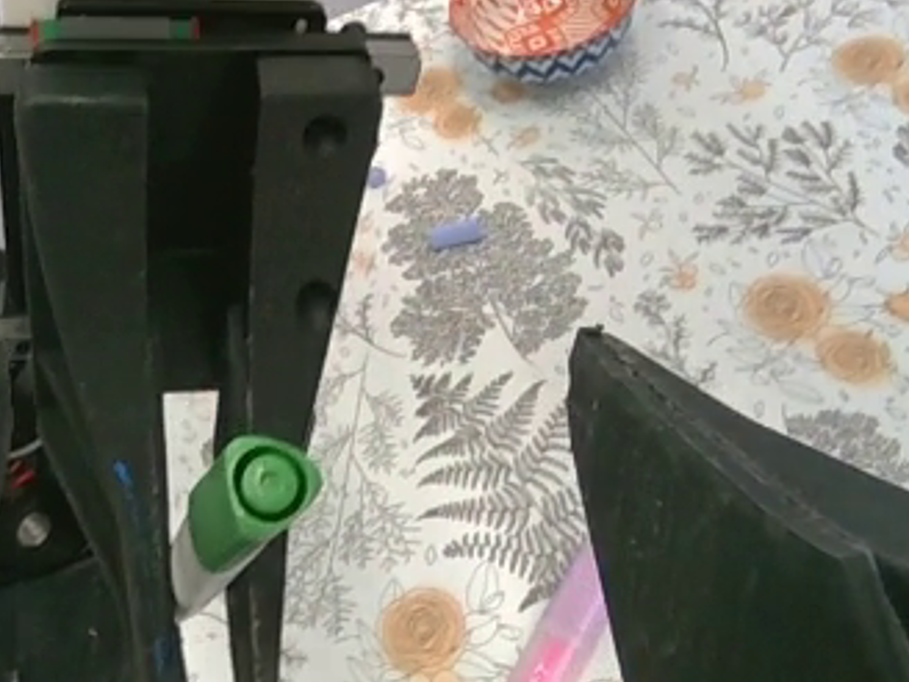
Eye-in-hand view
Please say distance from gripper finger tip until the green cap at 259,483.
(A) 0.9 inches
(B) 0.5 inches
(A) 0.9 inches
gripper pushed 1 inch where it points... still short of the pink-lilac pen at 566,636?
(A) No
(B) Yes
(B) Yes
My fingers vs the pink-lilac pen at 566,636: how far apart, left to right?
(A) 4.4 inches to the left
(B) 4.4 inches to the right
(B) 4.4 inches to the right
